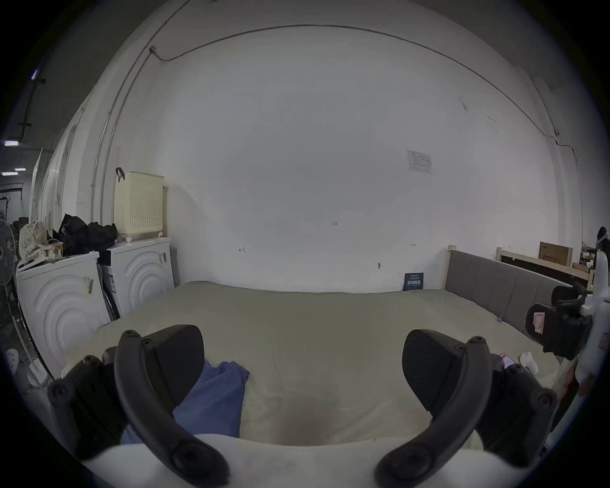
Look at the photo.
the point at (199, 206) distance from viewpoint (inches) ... 47.5
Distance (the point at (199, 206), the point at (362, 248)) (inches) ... 49.0
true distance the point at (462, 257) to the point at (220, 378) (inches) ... 58.1
